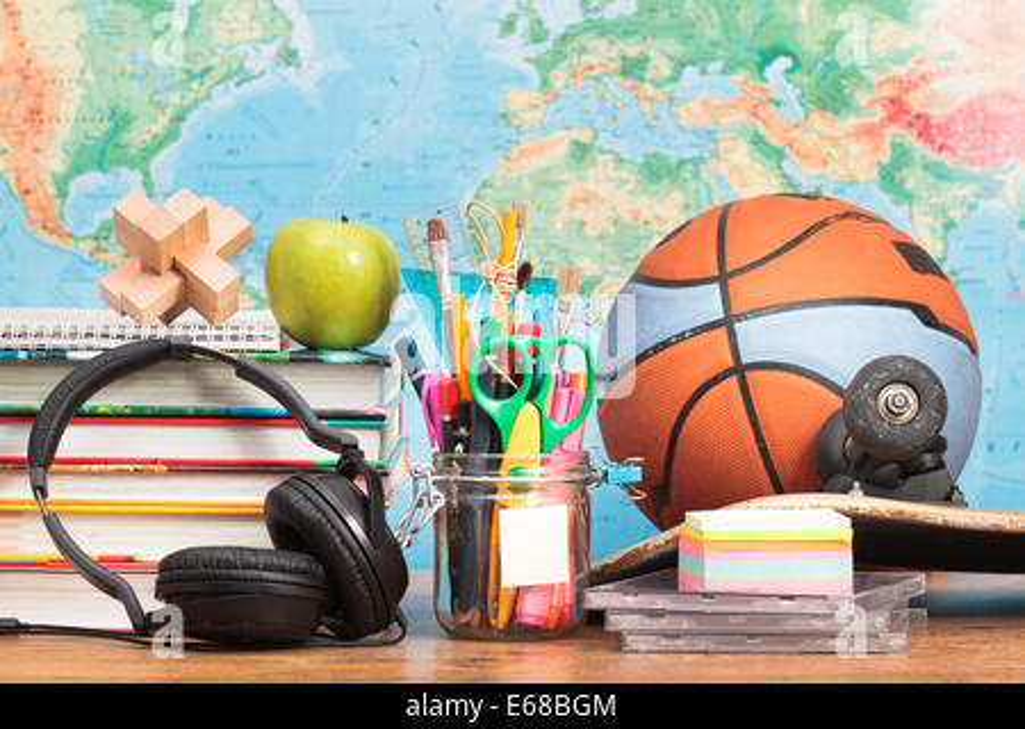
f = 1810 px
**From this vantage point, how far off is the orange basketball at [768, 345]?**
Looking through the camera, the orange basketball at [768, 345] is about 1070 mm away.

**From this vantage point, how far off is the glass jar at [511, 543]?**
Looking through the camera, the glass jar at [511, 543] is about 908 mm away.

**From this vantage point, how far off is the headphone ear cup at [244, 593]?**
Looking through the camera, the headphone ear cup at [244, 593] is about 864 mm away.

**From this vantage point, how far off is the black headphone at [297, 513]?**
Looking through the camera, the black headphone at [297, 513] is about 877 mm away.

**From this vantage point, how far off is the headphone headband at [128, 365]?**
Looking through the camera, the headphone headband at [128, 365] is about 928 mm away.

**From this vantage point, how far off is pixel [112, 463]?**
Looking through the camera, pixel [112, 463] is about 951 mm away.

